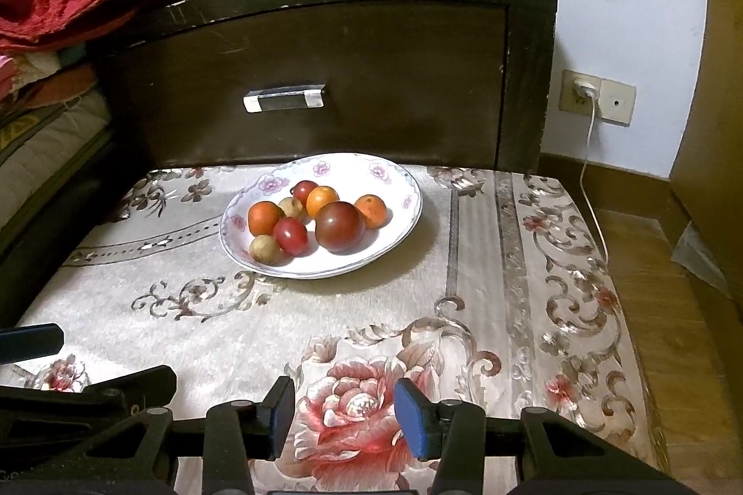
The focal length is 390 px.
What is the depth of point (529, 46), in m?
0.270
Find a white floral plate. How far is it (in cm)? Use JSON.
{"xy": [405, 197], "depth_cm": 33.4}
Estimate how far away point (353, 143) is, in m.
0.402
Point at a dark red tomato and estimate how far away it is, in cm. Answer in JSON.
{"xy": [339, 227], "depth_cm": 30.0}
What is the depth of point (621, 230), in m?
0.689
